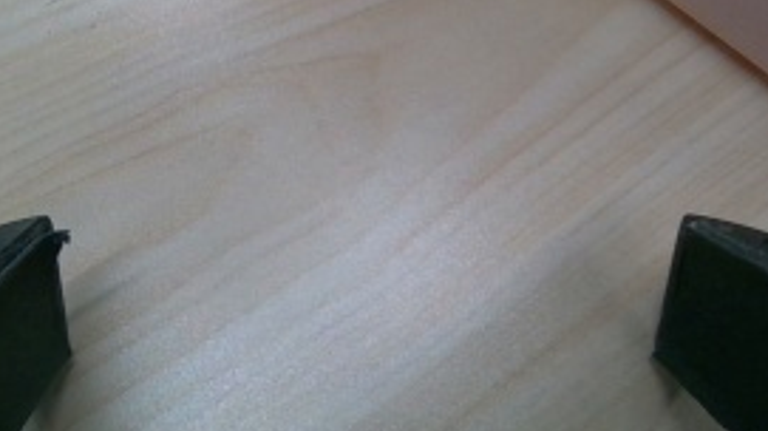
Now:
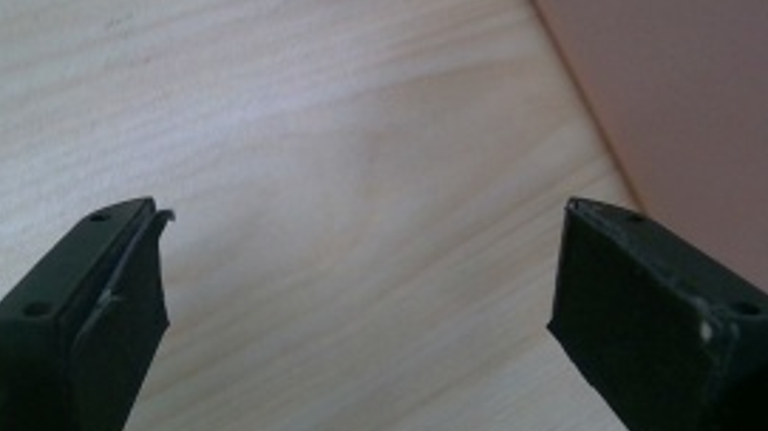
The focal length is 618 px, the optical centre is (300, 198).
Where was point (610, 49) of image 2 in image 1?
out of view
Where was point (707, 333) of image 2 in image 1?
on the gripper
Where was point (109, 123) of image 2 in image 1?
[51, 89]
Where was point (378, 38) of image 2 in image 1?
out of view
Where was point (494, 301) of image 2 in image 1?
[591, 220]
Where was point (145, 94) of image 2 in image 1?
[92, 56]
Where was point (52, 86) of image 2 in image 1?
out of view
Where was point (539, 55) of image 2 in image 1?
out of view
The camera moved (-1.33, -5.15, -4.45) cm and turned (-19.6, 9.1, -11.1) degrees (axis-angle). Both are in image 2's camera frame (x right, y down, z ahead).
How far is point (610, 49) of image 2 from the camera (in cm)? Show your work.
Same point in image 1: out of view, so can't triangulate
Depth ≈ 14.8 cm
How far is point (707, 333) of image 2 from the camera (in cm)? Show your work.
Same point in image 1: it moves with the camera, so can't triangulate
Depth ≈ 6.8 cm
